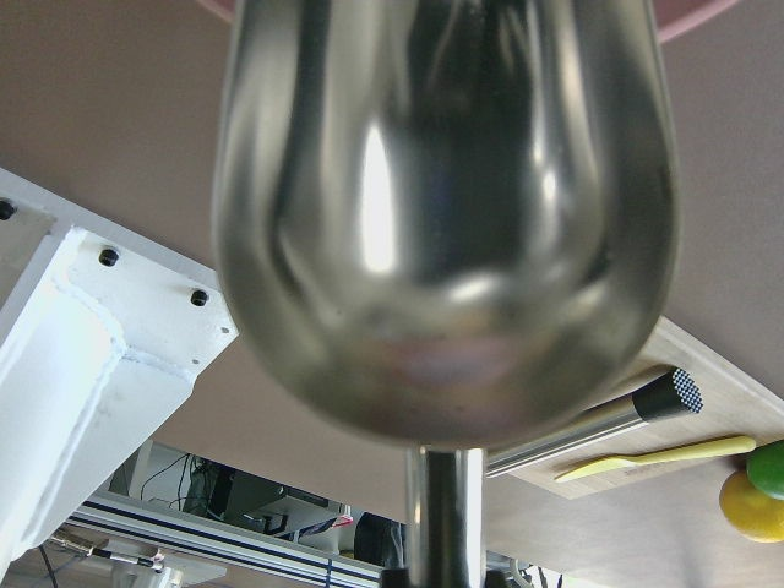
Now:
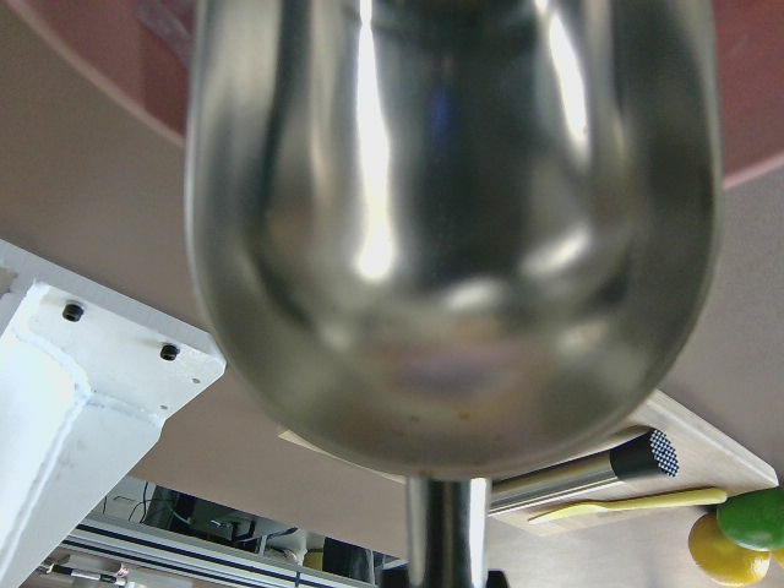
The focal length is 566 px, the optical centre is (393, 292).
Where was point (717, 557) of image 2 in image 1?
[749, 512]
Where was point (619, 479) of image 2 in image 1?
[644, 420]
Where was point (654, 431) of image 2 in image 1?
[677, 370]
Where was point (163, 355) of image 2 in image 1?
[193, 301]
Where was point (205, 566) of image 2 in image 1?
[238, 552]
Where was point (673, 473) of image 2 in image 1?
[697, 410]
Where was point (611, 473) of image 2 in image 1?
[635, 414]
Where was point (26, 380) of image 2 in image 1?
[66, 328]
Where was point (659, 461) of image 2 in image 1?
[682, 397]
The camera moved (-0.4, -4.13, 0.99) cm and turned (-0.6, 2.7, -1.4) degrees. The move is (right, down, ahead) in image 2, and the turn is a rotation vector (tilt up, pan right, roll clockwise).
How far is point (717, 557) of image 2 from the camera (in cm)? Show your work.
Same point in image 1: (749, 512)
Lens distortion: small
Corrected for the turn = (749, 512) rotated by (0.6, -2.7, 1.4) degrees = (706, 507)
Disparity in y = 507 - 557 = -50 px
Pixels from centre = 507 - 292 = 215 px
Depth = (focal length * move down - pixels from centre * move ahead) / disparity = (566 * (-4.13) - 215 * 0.99) / (-50) = (-2337.58 - 212.85) / (-50) = -2550.43 / (-50) = 51.0 cm
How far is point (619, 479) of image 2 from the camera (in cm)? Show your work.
Same point in image 1: (644, 420)
Lens distortion: small
Corrected for the turn = (644, 420) rotated by (0.6, -2.7, 1.4) degrees = (609, 417)
Disparity in y = 417 - 479 = -62 px
Pixels from centre = 417 - 292 = 125 px
Depth = (focal length * move down - pixels from centre * move ahead) / disparity = (566 * (-4.13) - 125 * 0.99) / (-62) = (-2337.58 - 123.75) / (-62) = -2461.33 / (-62) = 39.7 cm
